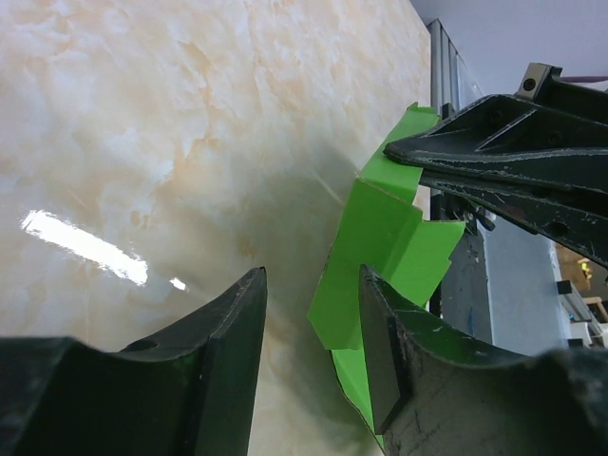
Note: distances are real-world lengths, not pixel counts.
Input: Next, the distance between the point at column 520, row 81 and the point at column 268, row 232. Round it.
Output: The distance of the point at column 520, row 81 from the point at column 268, row 232 is about 71 centimetres.
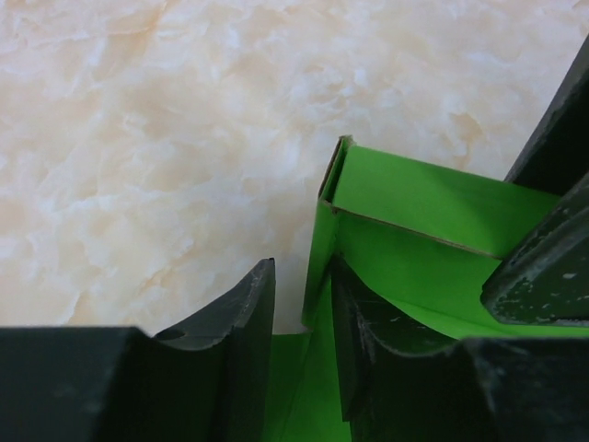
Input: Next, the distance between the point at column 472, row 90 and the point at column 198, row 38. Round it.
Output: The distance of the point at column 472, row 90 from the point at column 198, row 38 is about 17 centimetres.
